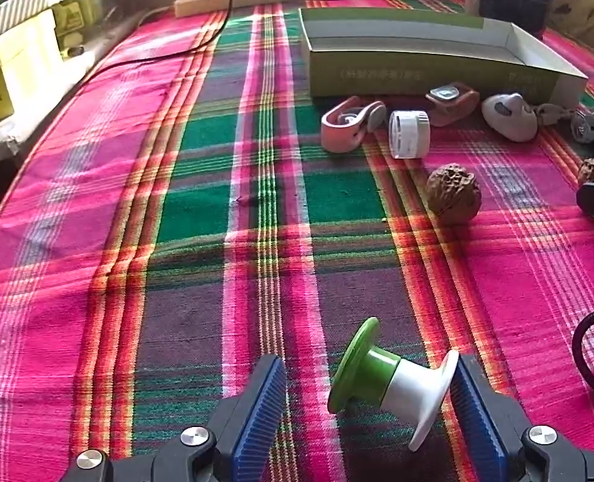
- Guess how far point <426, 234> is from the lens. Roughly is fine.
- ~17 cm
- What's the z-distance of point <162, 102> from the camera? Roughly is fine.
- ~28 cm
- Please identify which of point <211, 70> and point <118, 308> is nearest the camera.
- Point <118, 308>
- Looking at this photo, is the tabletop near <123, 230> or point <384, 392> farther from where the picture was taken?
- The tabletop near <123, 230>
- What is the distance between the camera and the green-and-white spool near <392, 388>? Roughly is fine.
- ~10 cm
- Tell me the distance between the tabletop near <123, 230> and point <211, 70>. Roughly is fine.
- ~20 cm
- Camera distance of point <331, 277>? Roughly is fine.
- ~16 cm
